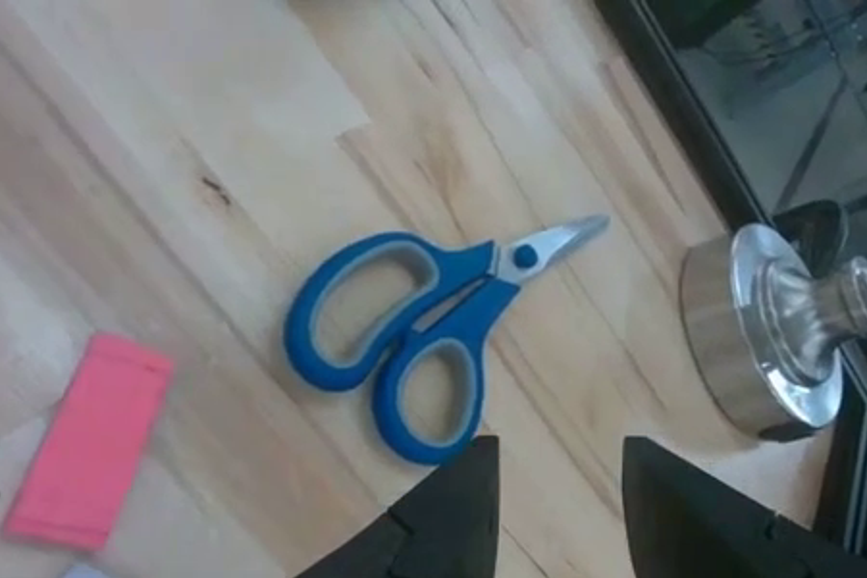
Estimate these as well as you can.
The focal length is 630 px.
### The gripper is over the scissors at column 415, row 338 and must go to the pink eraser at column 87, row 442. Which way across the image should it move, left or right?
Left.

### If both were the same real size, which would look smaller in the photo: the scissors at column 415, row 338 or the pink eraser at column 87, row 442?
The scissors.

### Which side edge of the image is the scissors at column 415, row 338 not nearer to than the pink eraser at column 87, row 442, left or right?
Left.

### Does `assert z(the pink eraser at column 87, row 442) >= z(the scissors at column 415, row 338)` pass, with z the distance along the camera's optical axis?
No.

